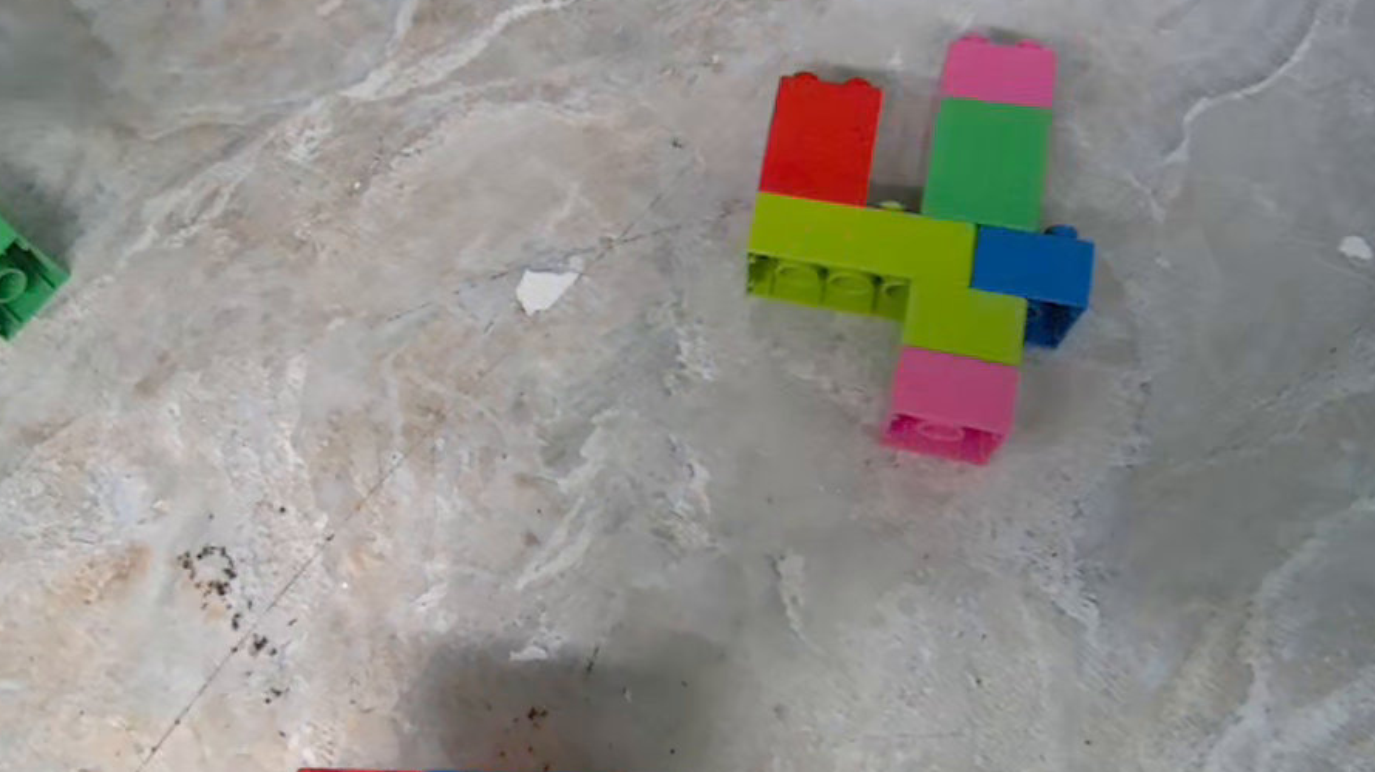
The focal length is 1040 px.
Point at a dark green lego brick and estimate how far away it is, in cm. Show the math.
Location: (987, 142)
Endpoints: (980, 225), (995, 104)
Apparent size = √((995 - 980)² + (225 - 104)²) = 122 px
Real size ≈ 3.8 cm
Depth = focal length · real size / apparent size = 1040 · 3.8 / 122 = 32.4 cm
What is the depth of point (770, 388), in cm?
33.7
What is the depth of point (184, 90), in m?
0.406
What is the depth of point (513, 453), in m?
0.340
